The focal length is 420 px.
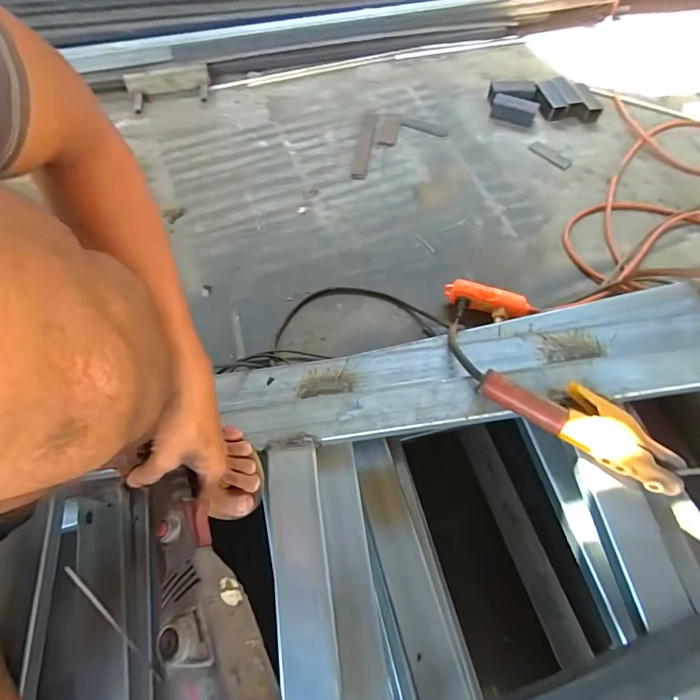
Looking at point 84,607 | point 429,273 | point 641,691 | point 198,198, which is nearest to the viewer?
point 641,691

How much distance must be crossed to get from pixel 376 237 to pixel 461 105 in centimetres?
61.8

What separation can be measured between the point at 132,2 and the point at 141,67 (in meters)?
0.341

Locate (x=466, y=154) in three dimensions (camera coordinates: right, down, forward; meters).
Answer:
(0.339, -0.568, 1.232)

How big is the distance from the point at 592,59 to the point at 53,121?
2.000 m

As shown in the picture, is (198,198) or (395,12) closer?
(198,198)

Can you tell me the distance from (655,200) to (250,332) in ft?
3.676

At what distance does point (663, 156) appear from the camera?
1.236 metres

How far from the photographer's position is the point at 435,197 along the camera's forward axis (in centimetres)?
117.0

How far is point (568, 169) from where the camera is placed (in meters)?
1.201

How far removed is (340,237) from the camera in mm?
1096

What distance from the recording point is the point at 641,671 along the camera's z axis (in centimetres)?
38.5

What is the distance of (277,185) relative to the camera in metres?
1.197

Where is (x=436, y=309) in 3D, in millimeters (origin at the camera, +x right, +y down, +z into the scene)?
(201, -93, 984)

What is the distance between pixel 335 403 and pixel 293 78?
53.24 inches

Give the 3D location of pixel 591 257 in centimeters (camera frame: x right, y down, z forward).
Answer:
(60.9, -23.2, 106.6)

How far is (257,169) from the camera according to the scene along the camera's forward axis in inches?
48.56

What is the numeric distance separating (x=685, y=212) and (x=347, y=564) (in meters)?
1.228

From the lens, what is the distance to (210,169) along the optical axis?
1.233 meters

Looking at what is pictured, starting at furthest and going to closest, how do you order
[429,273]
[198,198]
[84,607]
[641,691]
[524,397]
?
[198,198], [429,273], [84,607], [524,397], [641,691]

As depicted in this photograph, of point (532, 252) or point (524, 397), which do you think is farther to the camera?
point (532, 252)

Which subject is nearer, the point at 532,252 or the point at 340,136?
the point at 532,252

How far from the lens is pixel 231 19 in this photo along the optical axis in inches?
57.39
